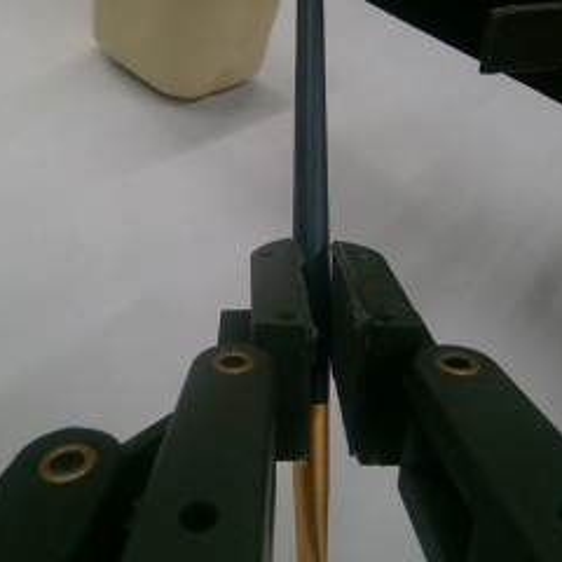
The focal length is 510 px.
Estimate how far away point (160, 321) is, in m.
0.190
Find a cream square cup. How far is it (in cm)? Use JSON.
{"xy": [190, 38], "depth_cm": 25.7}
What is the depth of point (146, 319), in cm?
18.9
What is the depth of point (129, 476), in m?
0.064
